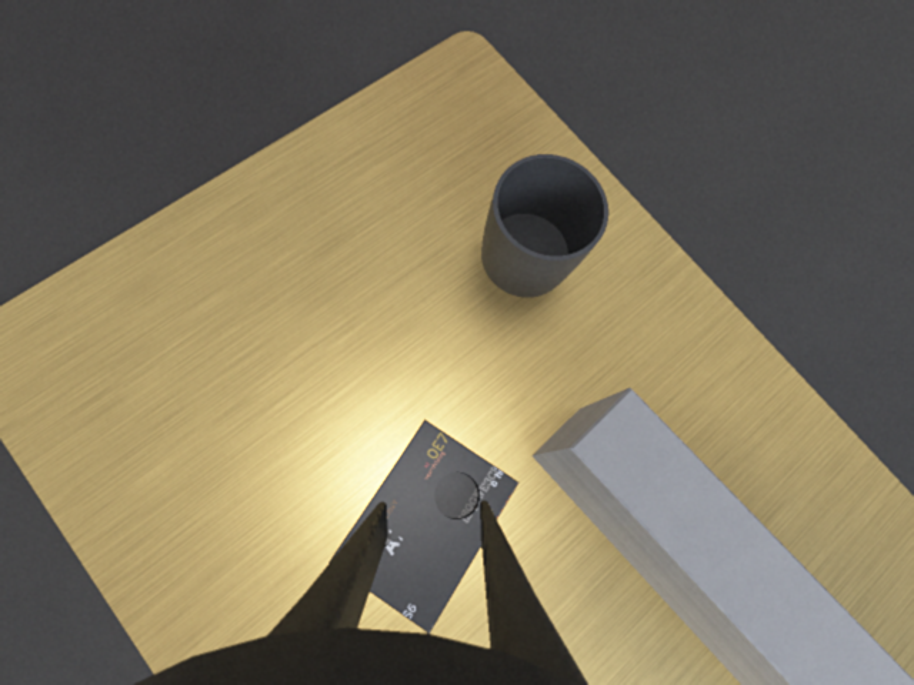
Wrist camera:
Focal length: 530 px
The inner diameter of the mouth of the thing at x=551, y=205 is 1.6 inches.
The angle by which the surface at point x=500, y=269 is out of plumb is 3°.
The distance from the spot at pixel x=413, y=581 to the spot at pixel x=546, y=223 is 6.5 inches.
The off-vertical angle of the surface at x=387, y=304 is 90°.
